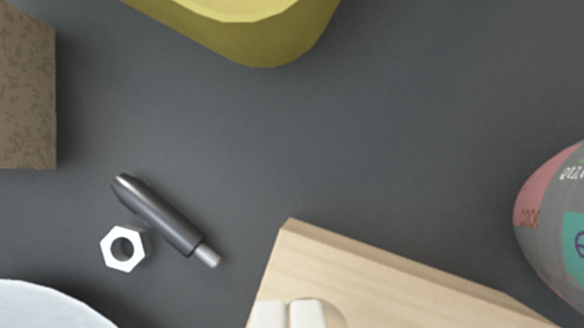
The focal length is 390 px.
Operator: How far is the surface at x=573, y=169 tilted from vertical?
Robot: 5 degrees
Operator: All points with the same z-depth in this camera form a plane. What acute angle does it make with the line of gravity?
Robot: 85 degrees
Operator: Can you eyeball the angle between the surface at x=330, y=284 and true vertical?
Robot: 90 degrees
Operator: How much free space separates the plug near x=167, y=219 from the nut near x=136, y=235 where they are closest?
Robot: 0.4 cm
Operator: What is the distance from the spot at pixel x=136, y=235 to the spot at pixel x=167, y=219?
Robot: 1.6 cm
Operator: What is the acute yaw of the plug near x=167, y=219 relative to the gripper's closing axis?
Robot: 41 degrees
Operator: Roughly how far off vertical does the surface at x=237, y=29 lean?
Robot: 0 degrees
